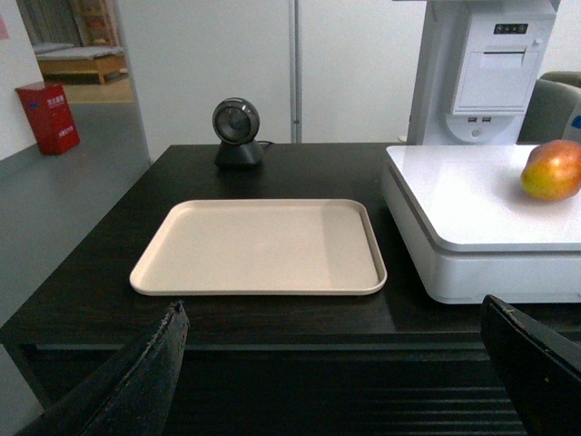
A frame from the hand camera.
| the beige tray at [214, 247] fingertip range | 41.4 centimetres |
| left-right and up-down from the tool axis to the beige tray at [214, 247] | left: 12.2 centimetres and down: 20.7 centimetres |
